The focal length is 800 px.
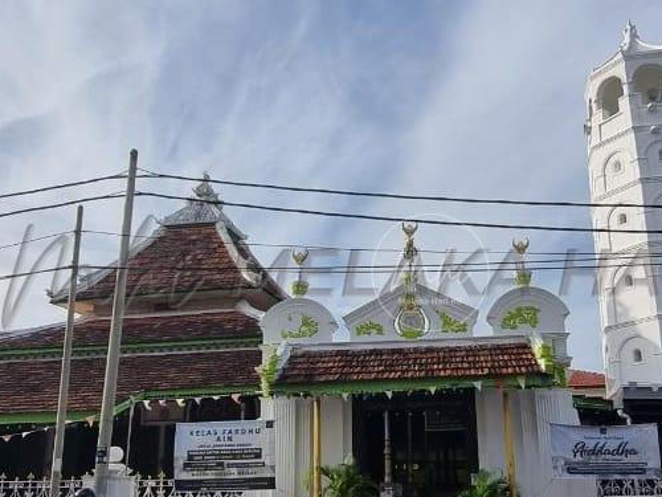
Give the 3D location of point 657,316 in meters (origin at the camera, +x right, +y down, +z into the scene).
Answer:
(16.88, 3.53, 39.48)

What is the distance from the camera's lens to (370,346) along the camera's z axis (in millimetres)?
14528

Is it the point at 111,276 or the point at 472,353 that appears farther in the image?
the point at 111,276

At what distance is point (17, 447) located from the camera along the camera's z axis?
1975cm

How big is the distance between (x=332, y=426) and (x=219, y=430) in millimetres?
1984

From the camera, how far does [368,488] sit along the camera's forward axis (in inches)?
506

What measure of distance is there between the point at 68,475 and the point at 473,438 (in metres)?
10.0

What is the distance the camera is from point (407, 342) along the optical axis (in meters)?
14.4

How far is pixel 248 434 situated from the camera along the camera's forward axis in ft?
46.5

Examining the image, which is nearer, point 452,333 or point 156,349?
point 452,333

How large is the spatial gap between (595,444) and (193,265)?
1436 centimetres

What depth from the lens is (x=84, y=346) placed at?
2069cm

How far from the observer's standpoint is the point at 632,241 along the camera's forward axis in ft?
137

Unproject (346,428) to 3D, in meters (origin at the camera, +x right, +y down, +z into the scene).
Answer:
(0.30, 3.17, 14.11)

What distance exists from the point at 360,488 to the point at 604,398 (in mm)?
12106

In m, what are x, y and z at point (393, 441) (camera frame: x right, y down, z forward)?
(1.22, 3.66, 15.07)

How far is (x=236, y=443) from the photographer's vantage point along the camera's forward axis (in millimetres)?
14193

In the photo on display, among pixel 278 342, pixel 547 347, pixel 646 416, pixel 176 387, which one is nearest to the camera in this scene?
pixel 547 347

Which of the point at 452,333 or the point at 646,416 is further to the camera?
the point at 646,416

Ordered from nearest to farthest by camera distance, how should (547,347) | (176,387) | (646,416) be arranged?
(547,347) < (176,387) < (646,416)

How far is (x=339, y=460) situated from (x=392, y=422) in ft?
5.17

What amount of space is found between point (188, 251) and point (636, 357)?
26097mm

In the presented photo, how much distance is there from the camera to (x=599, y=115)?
45.8 meters
